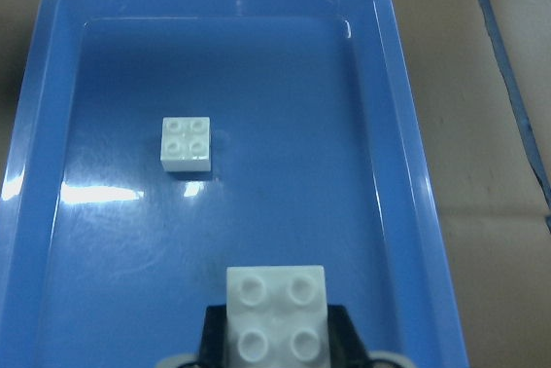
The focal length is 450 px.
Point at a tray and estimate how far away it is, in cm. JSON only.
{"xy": [114, 248], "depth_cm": 28.6}
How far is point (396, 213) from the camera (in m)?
0.291
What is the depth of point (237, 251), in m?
0.288
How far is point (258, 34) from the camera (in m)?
0.361
